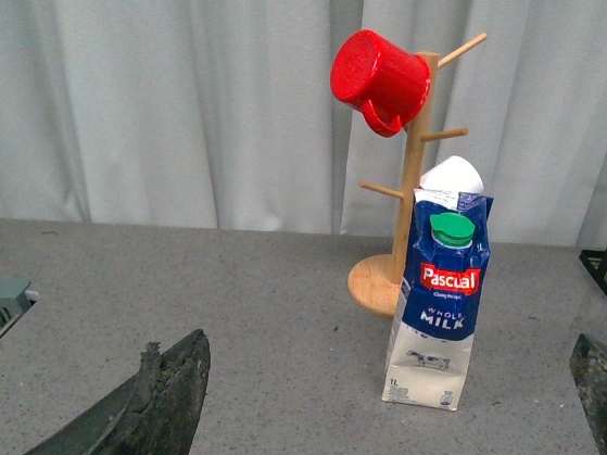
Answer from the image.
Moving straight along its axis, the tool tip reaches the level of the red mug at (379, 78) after 33 centimeters.
